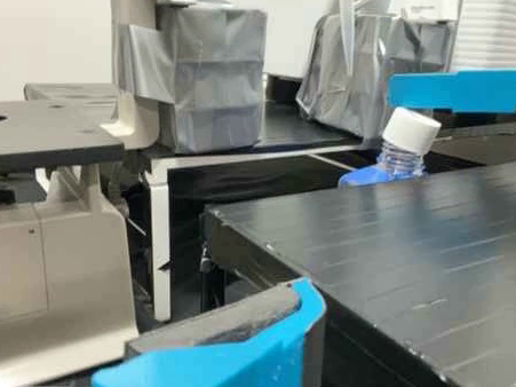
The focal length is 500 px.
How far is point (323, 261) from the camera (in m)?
0.238
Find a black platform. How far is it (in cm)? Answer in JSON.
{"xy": [466, 282], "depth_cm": 22.3}
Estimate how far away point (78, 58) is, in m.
1.075
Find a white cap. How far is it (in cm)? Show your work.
Pixel: (412, 131)
Edges: (389, 121), (433, 141)
Span in pixels = √((433 - 389)² + (141 - 121)²) = 48 px
Actual span ≈ 3.6 cm
Depth = focal length · actual span / span in pixels = 500 · 3.6 / 48 = 37.5 cm
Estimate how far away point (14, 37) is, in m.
0.994
